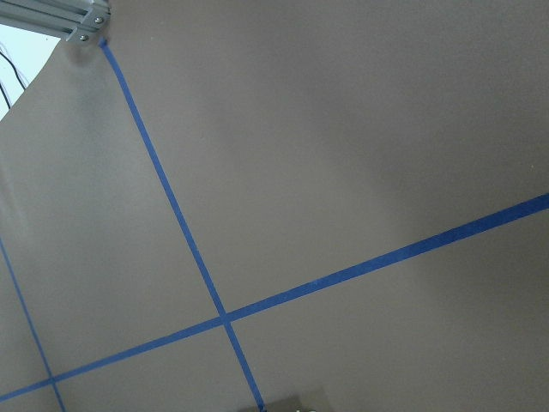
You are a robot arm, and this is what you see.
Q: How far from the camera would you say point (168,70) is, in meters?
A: Its depth is about 0.432 m.
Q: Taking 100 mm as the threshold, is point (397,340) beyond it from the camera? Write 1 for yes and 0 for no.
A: 1
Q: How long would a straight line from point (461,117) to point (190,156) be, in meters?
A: Estimated: 0.269 m.
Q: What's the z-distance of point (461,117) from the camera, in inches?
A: About 11.7 in from the camera.
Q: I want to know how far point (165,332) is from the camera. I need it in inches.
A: It's about 19.2 in away.
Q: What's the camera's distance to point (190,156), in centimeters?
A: I'd estimate 43.3 cm.
